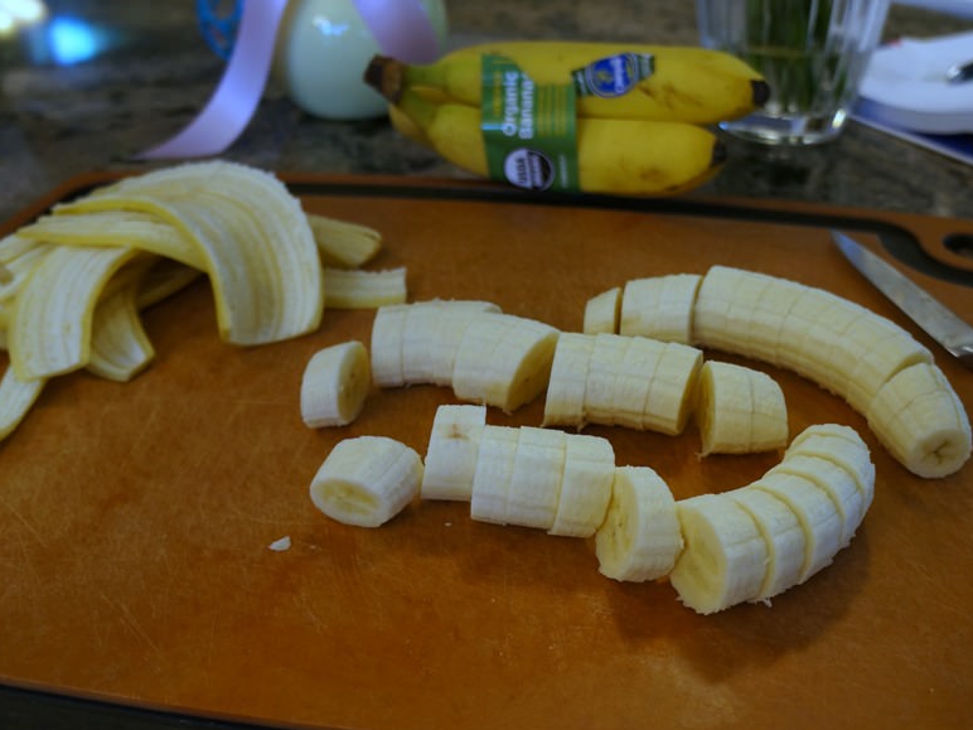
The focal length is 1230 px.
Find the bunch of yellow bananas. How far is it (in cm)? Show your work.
Position in the image: (608, 107)
Edges: (367, 80), (759, 107)
Size in the image = √((759 − 367)² + (107 − 80)²) = 393 px
Actual size ≈ 17.9 cm
Distance from the camera = focal length × actual size / size in the image = 1230 × 17.9 / 393 = 56.0 cm
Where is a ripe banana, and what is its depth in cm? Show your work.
Position in the image: (598, 80)
Edges: (368, 68), (768, 87)
Size in the image = √((768 − 368)² + (87 − 68)²) = 400 px
Actual size ≈ 18.1 cm
Distance from the camera = focal length × actual size / size in the image = 1230 × 18.1 / 400 = 55.7 cm
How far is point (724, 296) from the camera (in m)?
0.484
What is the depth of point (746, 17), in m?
0.616
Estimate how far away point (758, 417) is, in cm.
43.9
